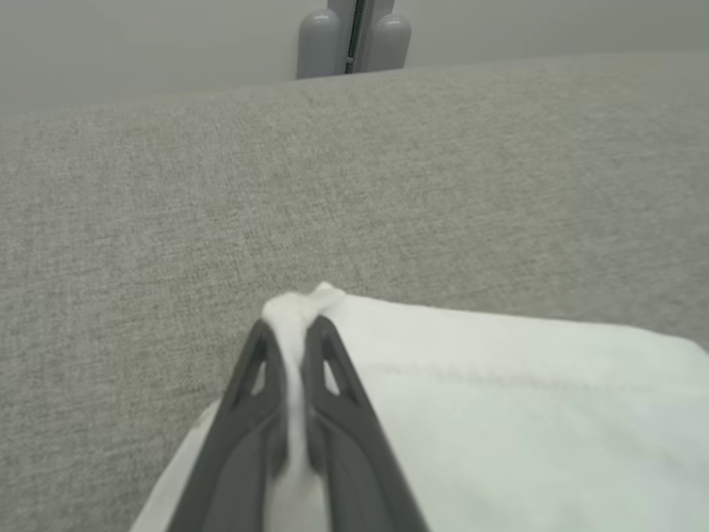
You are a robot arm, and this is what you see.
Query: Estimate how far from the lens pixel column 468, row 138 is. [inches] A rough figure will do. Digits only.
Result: 7
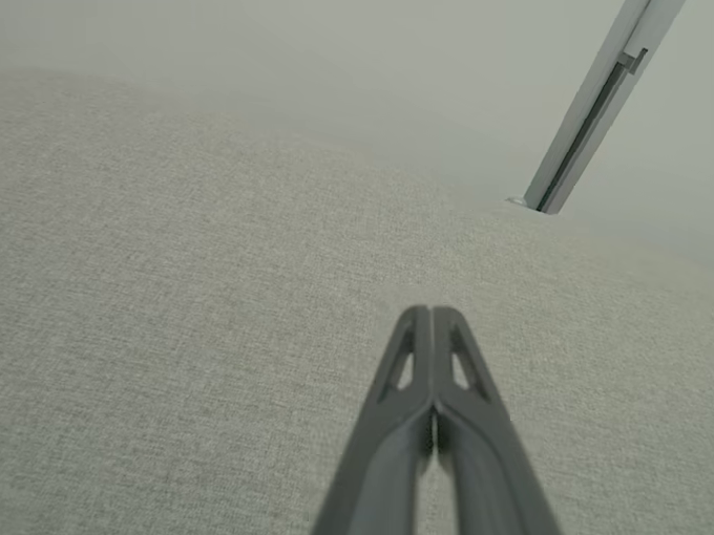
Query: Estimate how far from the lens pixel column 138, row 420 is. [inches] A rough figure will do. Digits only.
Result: 8
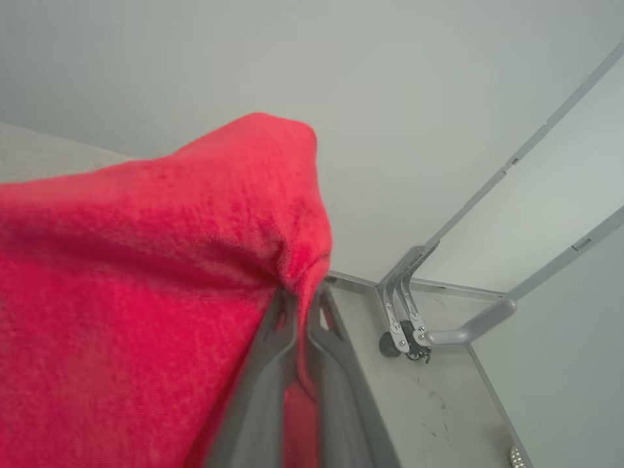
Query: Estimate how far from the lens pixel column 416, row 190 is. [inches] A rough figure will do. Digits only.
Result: 29
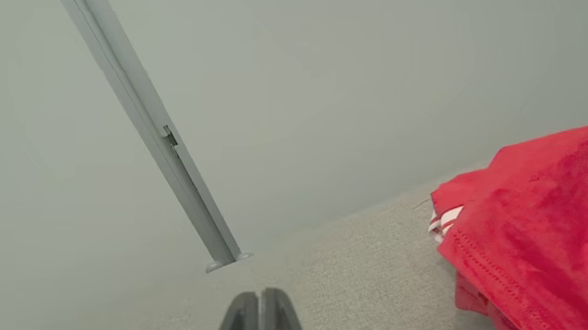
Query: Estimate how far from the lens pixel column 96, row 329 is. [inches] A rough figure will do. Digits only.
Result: 19
